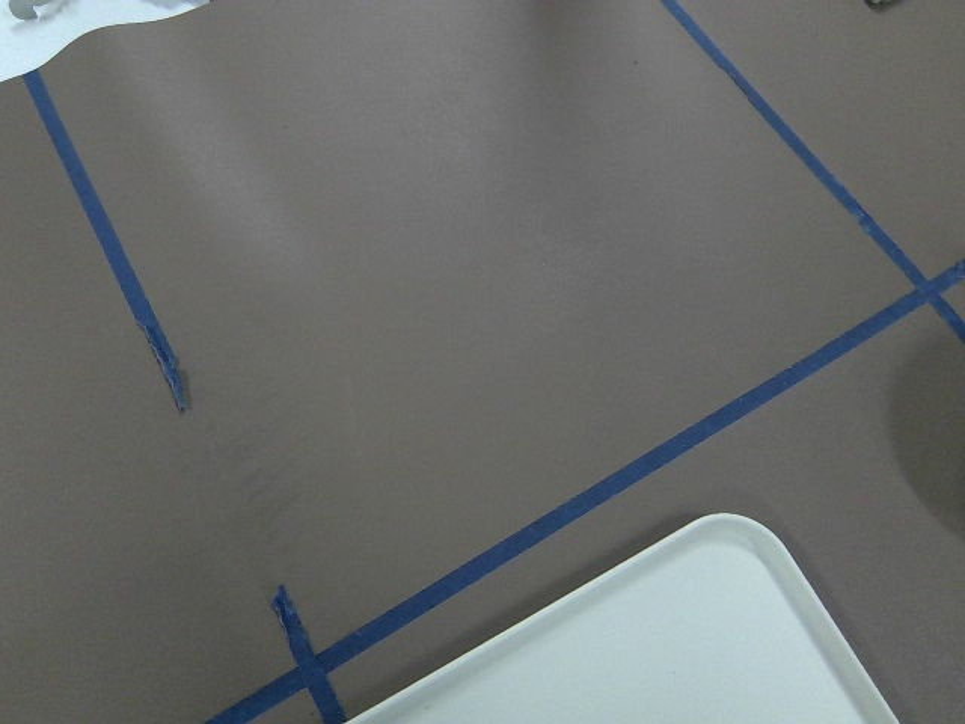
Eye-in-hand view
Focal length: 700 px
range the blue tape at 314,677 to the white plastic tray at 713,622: 19.2 cm
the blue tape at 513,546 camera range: 35.0 cm
